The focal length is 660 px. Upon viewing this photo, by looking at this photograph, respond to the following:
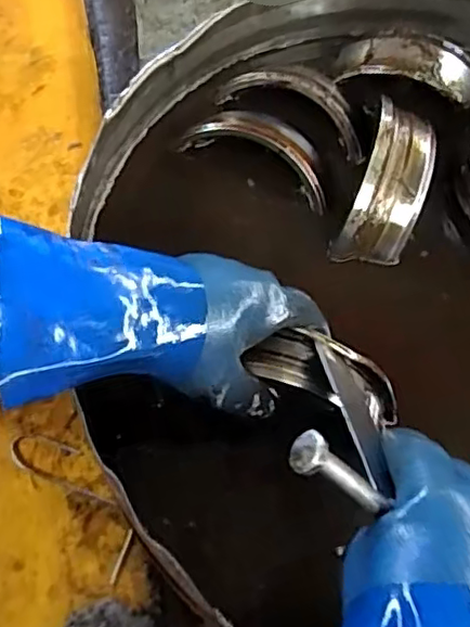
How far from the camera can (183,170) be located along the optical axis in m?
0.570

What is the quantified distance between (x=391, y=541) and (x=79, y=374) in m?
0.171

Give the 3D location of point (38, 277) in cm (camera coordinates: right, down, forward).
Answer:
(-10.3, -2.0, 34.3)

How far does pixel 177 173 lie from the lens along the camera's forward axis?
22.45 inches

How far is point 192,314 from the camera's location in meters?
0.384

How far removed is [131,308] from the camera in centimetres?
36.3

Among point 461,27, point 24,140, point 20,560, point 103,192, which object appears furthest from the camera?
point 24,140

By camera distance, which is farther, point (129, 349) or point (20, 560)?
point (20, 560)

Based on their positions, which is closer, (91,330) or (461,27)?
(91,330)

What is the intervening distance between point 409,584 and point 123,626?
0.535m

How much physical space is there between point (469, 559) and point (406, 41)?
1.489 ft

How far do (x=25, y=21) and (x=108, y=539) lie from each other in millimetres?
814

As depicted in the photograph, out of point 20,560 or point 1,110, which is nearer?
point 20,560

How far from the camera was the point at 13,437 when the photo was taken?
0.818m

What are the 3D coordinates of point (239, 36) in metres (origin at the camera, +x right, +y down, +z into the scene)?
(0.004, -0.254, 0.576)

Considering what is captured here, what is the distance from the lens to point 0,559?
0.779 meters

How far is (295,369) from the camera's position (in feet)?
1.418

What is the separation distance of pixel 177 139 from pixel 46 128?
50.9 cm

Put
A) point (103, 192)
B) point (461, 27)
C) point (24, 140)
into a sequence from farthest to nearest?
1. point (24, 140)
2. point (461, 27)
3. point (103, 192)

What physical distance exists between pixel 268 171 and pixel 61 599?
533 mm

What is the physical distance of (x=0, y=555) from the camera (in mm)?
780

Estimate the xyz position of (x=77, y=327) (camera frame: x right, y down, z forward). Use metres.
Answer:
(-0.083, 0.006, 0.347)

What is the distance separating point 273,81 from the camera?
56.3 cm
